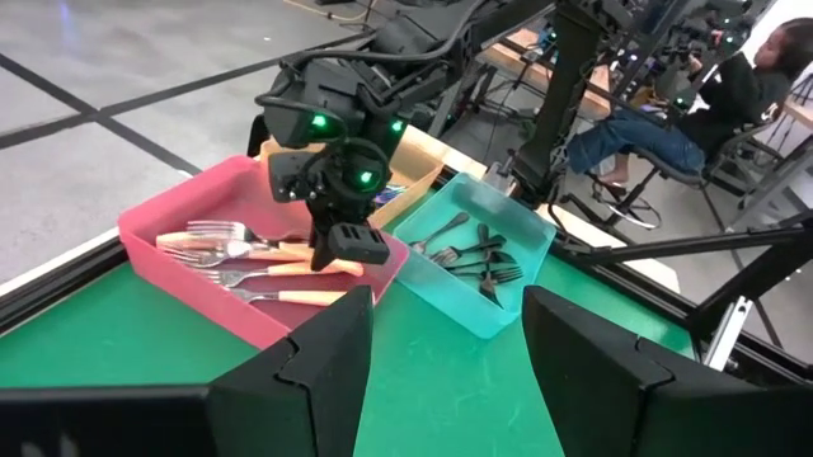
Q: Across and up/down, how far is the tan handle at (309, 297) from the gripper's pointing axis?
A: 128 millimetres left, then 176 millimetres down
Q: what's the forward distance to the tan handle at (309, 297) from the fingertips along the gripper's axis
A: 321 millimetres
